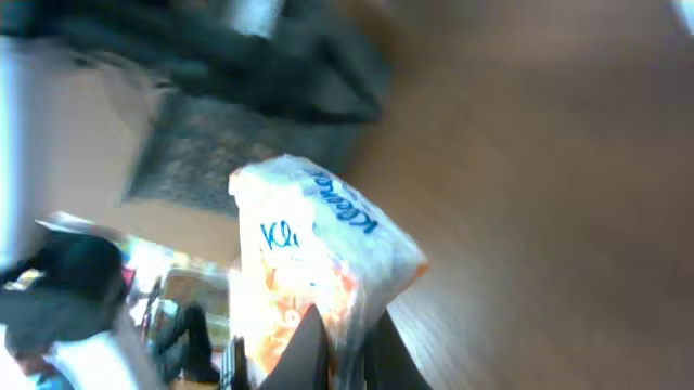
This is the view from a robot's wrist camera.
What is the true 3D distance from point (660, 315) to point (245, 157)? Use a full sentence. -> From point (660, 315) to point (245, 157) it is 48.4 cm.
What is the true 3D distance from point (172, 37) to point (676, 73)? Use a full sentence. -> From point (172, 37) to point (676, 73) it is 31.4 cm.
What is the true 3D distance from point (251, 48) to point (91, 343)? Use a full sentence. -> From point (251, 48) to point (91, 343) it is 31.0 cm.
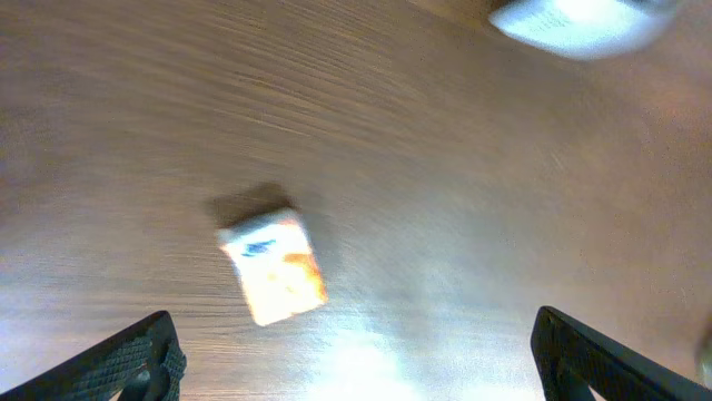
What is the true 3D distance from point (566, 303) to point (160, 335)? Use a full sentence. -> From point (566, 303) to point (160, 335) it is 43.4 cm.
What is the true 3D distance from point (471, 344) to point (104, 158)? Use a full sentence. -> From point (471, 344) to point (104, 158) it is 36.4 cm.
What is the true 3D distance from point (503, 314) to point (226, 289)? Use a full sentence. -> From point (503, 314) to point (226, 289) it is 27.9 cm.
